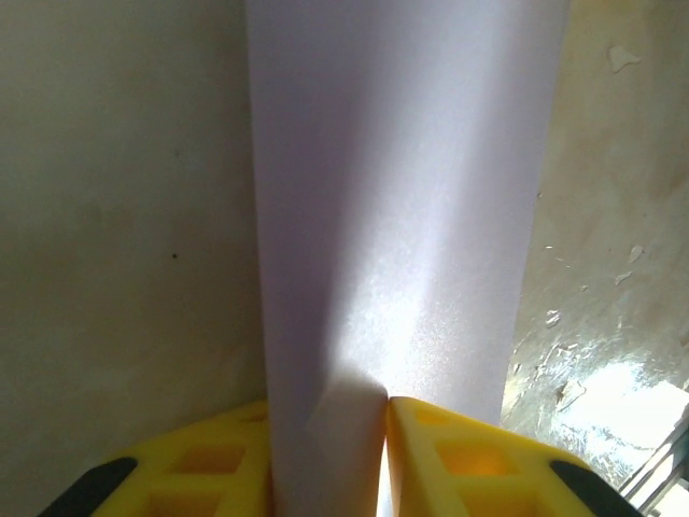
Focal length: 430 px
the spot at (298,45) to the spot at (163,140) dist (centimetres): 2.6
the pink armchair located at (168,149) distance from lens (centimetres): not in frame
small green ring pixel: small green ring not found
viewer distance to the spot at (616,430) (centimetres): 19.6
